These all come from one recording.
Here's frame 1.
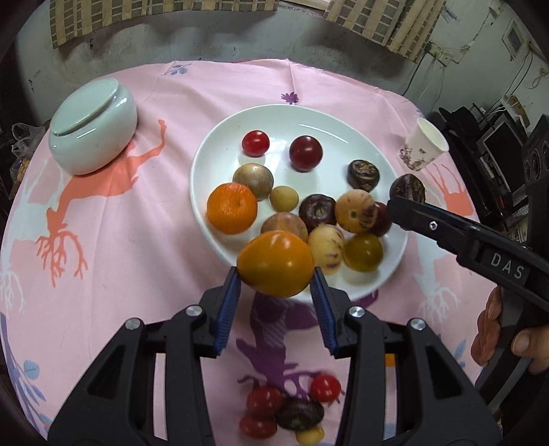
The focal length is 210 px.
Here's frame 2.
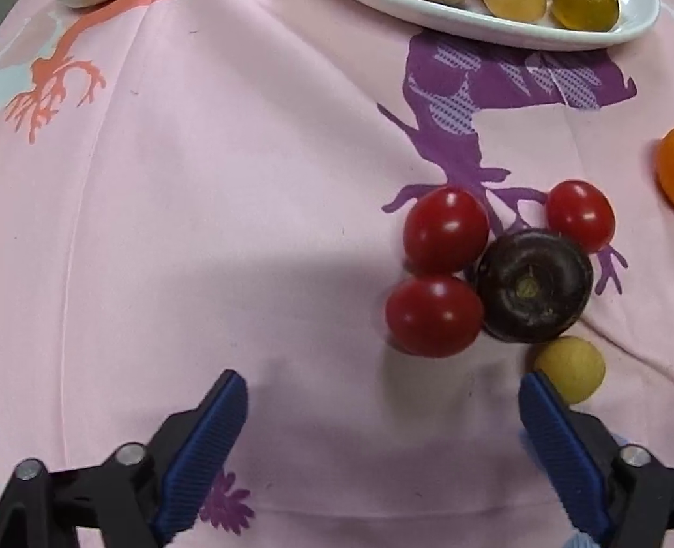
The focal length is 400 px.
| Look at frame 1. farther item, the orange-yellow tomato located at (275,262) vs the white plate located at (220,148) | the white plate |
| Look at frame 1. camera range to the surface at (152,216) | 184 millimeters |
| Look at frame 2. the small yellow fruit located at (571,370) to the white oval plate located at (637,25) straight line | 198 millimeters |
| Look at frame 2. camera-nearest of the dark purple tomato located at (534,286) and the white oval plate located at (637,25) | the dark purple tomato |
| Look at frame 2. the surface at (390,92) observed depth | 175 millimeters |
